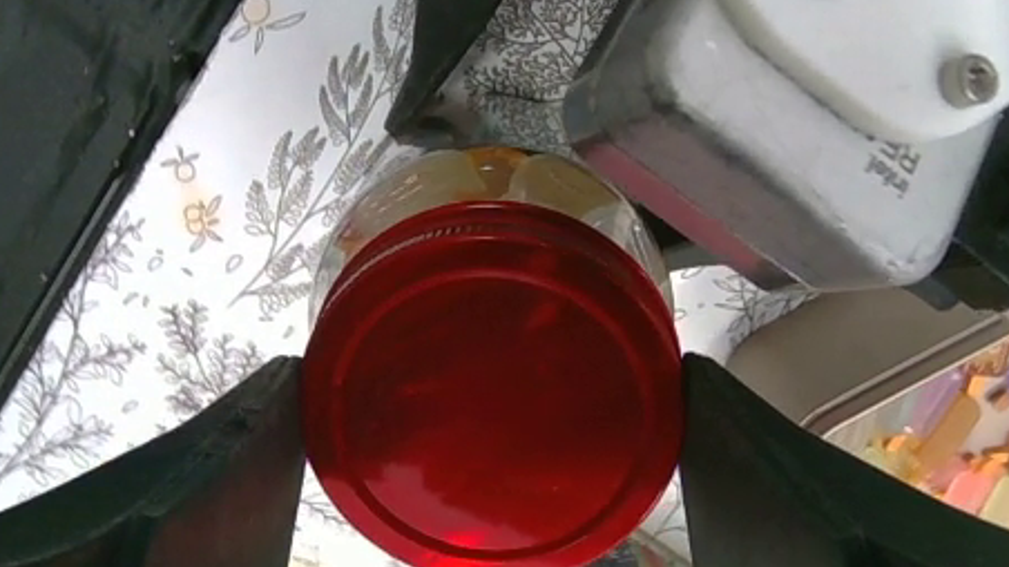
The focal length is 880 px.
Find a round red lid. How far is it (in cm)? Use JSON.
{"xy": [492, 391], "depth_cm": 13.2}
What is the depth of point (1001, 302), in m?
0.104
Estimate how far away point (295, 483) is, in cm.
13.7
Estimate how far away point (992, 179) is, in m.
0.099
